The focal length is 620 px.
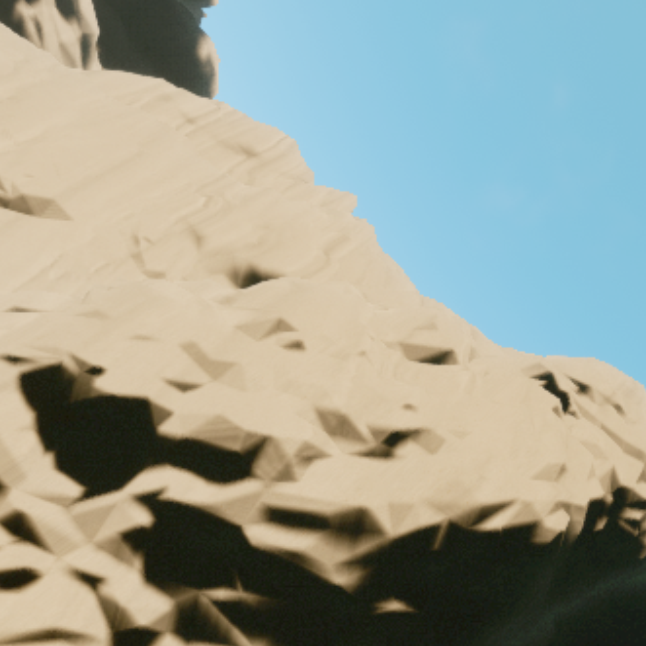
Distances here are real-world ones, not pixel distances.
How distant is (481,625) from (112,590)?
7.13 meters

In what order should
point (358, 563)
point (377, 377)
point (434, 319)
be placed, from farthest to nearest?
point (434, 319)
point (377, 377)
point (358, 563)

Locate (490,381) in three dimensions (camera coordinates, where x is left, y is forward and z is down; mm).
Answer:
(-4408, 15633, 1520)

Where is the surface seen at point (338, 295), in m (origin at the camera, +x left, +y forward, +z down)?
(-0.54, 16.64, -0.72)

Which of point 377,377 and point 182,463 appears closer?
point 182,463

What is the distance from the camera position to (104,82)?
32.9 metres

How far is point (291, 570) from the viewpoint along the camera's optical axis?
40.2 ft

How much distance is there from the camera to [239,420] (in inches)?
502

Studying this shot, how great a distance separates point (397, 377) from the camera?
15128mm

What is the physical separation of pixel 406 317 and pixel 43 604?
1011 cm

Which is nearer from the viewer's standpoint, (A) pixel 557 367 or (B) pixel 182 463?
(B) pixel 182 463

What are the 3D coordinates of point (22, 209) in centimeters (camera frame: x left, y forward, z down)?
(899, 2129, -350)

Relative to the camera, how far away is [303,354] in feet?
47.6

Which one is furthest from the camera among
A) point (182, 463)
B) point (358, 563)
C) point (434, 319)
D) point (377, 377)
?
point (434, 319)

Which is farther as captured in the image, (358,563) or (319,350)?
(319,350)

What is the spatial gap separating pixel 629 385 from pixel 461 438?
291 inches

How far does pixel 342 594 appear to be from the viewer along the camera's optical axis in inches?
482

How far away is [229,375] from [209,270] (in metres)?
9.70

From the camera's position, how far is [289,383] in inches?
542

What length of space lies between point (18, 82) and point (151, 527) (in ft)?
61.6

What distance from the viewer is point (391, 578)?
12.3m

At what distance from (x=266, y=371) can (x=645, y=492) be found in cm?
1048

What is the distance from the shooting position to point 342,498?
40.4 ft
